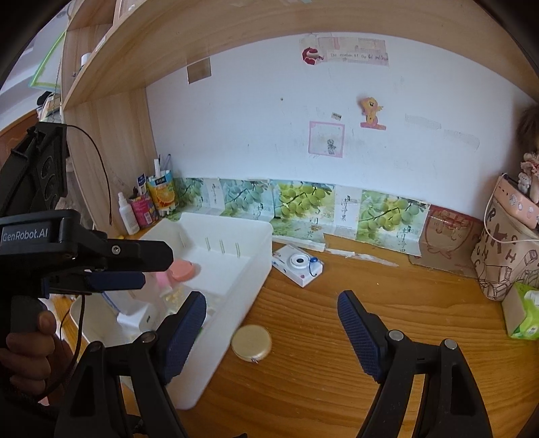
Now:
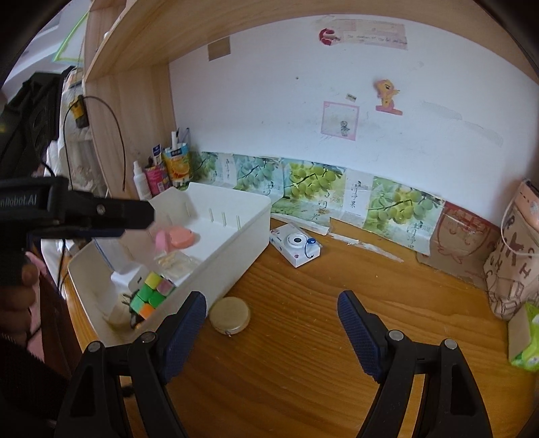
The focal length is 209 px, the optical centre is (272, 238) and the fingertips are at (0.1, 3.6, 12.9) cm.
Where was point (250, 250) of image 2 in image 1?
[257, 276]
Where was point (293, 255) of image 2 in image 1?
[299, 276]
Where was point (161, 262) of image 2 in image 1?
[170, 299]
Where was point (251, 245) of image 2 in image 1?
[258, 271]
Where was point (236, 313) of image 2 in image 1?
[258, 340]
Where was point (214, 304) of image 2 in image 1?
[234, 334]
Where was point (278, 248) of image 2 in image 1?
[282, 270]
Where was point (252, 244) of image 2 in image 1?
[258, 270]
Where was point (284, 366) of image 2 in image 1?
[313, 380]
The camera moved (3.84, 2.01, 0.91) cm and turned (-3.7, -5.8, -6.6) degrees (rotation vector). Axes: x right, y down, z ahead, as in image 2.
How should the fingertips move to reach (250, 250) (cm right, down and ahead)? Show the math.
Match in image 1: (257, 276)
Lens distortion: small
Without the rotation = (257, 276) rotated by (3.7, 5.8, 6.6) degrees = (275, 261)
Disparity in x = 275 - 250 = 25 px
Pixels from centre = 275 - 272 = 3 px
Depth = (focal length * move right - pixels from centre * move ahead) / disparity = (209 * 3.84 - 3 * 0.91) / 25 = (802.56 - 2.73) / 25 = 799.83 / 25 = 32.0 cm
Right of the camera = (x - centre x) * depth / focal length = (250 - 272) * 32.0 / 209 = -3.4 cm
Down from the camera = (y - centre y) * depth / focal length = (250 - 238) * 32.0 / 209 = 1.8 cm
From the fingertips = (right, down, depth) - fingertips = (-3.4, 1.8, 32.0) - (0.1, 3.6, 12.9) = (-3.5, -1.8, 19.1) cm
Between the fingers? no
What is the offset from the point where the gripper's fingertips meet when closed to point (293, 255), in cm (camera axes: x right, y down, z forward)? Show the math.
Match in image 1: (299, 276)
Lens distortion: small
Without the rotation = (299, 276) rotated by (3.7, 5.8, 6.6) degrees = (317, 267)
Disparity in x = 317 - 293 = 24 px
Pixels from centre = 317 - 272 = 45 px
Depth = (focal length * move right - pixels from centre * move ahead) / disparity = (209 * 3.84 - 45 * 0.91) / 24 = (802.56 - 40.95) / 24 = 761.61 / 24 = 31.7 cm
Right of the camera = (x - centre x) * depth / focal length = (293 - 272) * 31.7 / 209 = 3.2 cm
Down from the camera = (y - centre y) * depth / focal length = (255 - 238) * 31.7 / 209 = 2.6 cm
From the fingertips = (right, down, depth) - fingertips = (3.2, 2.6, 31.7) - (0.1, 3.6, 12.9) = (3.1, -1.0, 18.8) cm
Between the fingers? no
